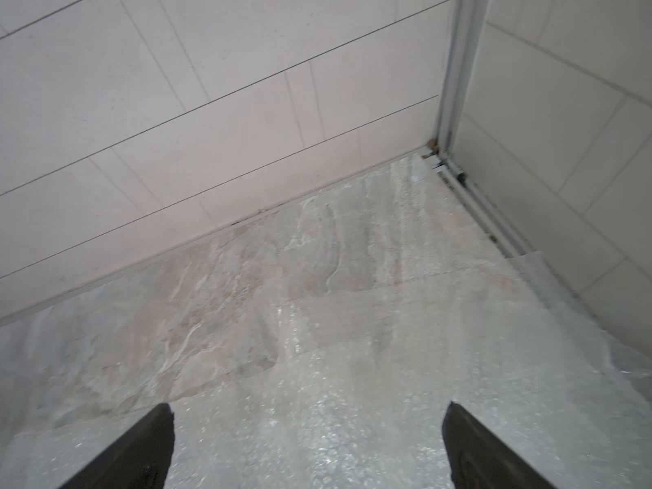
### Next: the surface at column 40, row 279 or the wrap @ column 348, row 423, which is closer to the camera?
The wrap @ column 348, row 423.

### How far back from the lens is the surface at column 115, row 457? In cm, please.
Approx. 6.4 cm.

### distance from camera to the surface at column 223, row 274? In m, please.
Approx. 0.465 m.

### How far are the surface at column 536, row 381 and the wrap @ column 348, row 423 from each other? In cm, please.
Approx. 20.6 cm.

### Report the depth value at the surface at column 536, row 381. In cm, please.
Approx. 30.4 cm.

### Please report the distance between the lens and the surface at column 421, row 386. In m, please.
Approx. 0.320 m.

